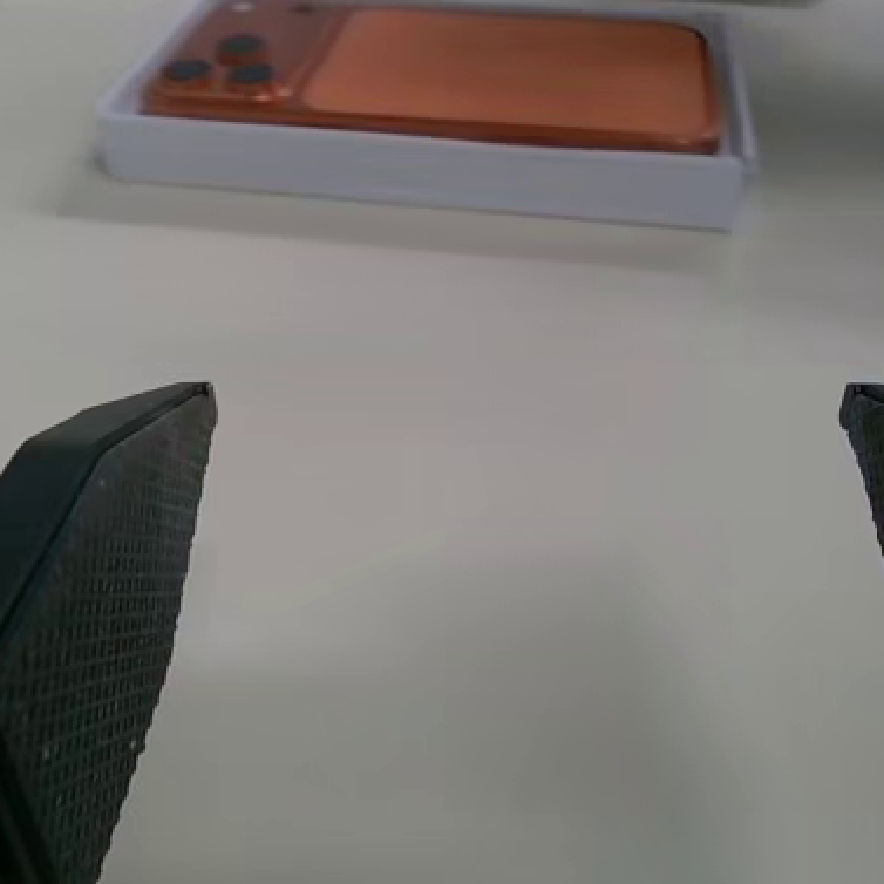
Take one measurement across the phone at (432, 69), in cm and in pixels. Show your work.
Actual size ≈ 15.6 cm
Endpoints: (173, 49), (718, 92)
Apparent size = √((718 - 173)² + (92 - 49)²) = 547 px
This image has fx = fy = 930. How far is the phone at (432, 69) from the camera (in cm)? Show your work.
Depth = focal length × actual size / apparent size = 930 × 15.6 / 547 = 26.5 cm
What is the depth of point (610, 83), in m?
0.258
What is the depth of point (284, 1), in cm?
30.1
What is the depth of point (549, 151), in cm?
23.3
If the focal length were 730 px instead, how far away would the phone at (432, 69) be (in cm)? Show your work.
Depth = focal length × actual size / apparent size = 730 × 15.6 / 547 = 20.8 cm
